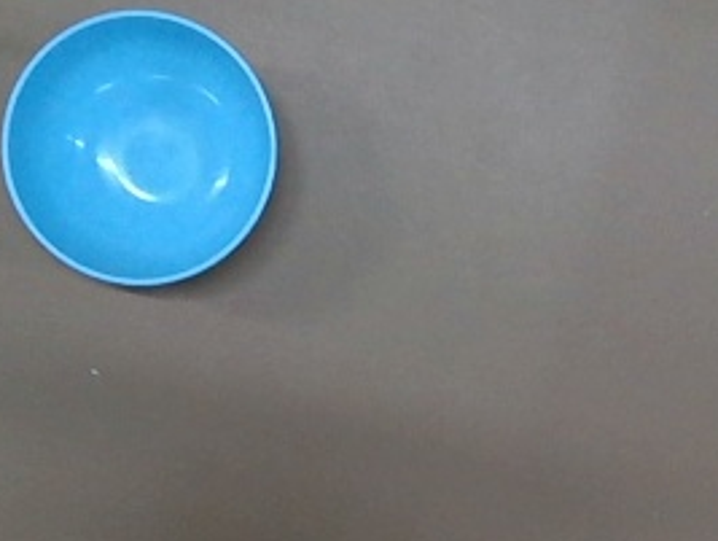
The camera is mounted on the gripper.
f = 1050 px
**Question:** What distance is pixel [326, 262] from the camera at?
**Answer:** Maybe 22.5 inches.

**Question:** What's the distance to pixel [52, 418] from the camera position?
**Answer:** I'd say 22.9 inches.

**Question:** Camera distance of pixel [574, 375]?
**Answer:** About 22.5 inches.

